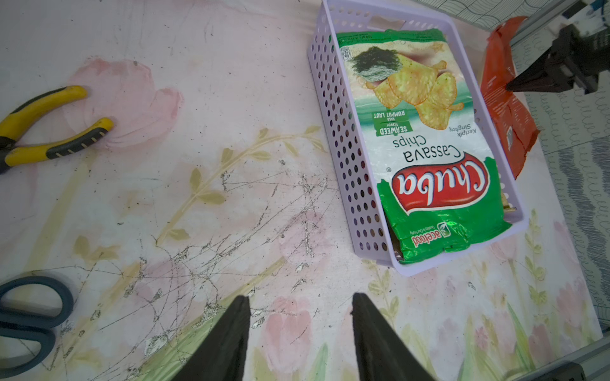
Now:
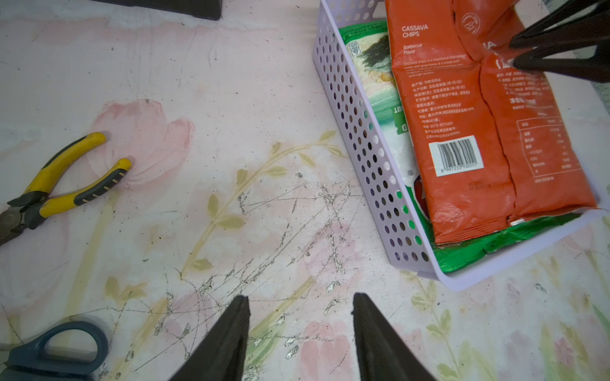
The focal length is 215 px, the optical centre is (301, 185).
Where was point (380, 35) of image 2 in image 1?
[370, 45]
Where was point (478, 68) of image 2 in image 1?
moved
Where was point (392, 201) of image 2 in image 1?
[363, 196]
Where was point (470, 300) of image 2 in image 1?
[416, 290]
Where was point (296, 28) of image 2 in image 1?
[295, 21]
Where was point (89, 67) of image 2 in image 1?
[72, 14]
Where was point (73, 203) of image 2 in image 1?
[45, 156]
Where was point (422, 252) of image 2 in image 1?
[383, 243]
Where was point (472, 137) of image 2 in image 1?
moved
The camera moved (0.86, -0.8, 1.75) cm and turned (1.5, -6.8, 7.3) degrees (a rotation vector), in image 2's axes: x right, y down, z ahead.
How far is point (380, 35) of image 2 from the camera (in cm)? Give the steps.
Same point in image 1: (370, 45)
Lens distortion: small, but non-square pixels can throw off triangulation
Depth ≈ 25.9 cm
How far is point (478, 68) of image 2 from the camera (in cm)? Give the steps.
Same point in image 1: it moved, so can't triangulate
Depth ≈ 24.3 cm
